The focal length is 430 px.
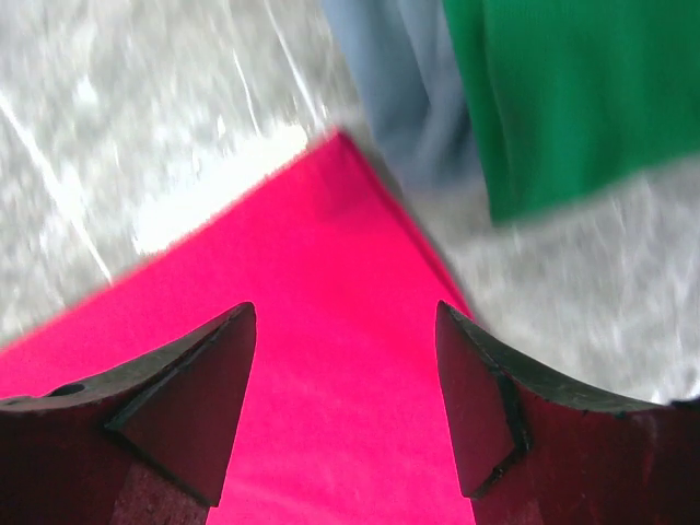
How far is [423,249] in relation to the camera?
0.174 metres

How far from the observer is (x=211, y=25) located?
14.8cm

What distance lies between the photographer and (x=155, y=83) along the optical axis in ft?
0.519

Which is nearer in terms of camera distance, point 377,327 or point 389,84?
point 389,84

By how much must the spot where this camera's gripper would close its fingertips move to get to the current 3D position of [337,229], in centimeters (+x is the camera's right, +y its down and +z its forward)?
(-0.3, -3.1, 2.5)

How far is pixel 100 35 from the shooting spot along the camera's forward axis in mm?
153

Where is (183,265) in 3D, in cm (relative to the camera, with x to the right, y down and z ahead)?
(-7.7, 0.2, 18.8)

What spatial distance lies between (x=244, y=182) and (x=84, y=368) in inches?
5.45

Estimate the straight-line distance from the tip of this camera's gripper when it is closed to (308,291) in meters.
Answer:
0.042

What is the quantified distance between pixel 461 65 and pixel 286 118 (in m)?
0.082

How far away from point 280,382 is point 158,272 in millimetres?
77

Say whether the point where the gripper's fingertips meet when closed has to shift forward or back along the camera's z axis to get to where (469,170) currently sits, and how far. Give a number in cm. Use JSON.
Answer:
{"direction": "back", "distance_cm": 2.2}

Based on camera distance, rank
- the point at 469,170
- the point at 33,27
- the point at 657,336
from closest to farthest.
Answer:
the point at 469,170 < the point at 33,27 < the point at 657,336

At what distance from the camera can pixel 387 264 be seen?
0.178m

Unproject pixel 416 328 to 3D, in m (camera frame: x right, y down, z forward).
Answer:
(0.025, 0.030, 0.189)

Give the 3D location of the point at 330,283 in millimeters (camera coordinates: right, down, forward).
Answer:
(-12, 10, 185)

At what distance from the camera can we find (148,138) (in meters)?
0.167

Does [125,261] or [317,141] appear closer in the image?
[317,141]

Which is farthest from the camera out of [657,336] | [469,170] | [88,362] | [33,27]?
[88,362]

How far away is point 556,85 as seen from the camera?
8.0cm

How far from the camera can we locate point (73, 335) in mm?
211

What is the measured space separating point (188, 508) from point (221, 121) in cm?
12.7

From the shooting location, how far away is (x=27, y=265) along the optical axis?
19.8cm

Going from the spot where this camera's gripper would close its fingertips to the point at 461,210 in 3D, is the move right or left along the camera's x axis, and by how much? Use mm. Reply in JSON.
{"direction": "right", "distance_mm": 45}

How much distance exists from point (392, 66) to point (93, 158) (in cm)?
12.6

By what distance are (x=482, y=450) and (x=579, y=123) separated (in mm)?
70
